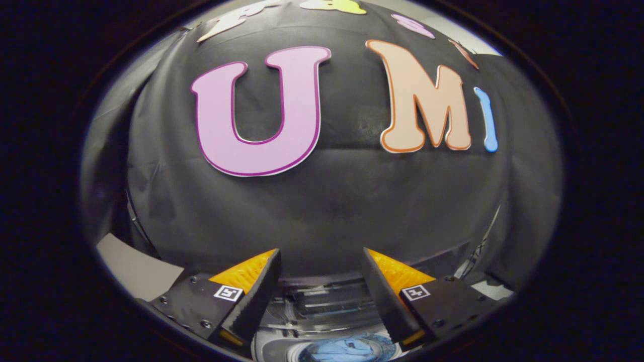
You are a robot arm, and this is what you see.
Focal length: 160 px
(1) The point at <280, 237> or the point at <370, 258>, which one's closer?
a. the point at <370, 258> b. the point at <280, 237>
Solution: a. the point at <370, 258>
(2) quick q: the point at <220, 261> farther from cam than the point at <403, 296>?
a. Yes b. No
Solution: a. Yes
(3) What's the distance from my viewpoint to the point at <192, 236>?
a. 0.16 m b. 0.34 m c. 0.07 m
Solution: b. 0.34 m
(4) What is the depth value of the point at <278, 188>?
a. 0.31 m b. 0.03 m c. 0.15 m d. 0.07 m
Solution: a. 0.31 m
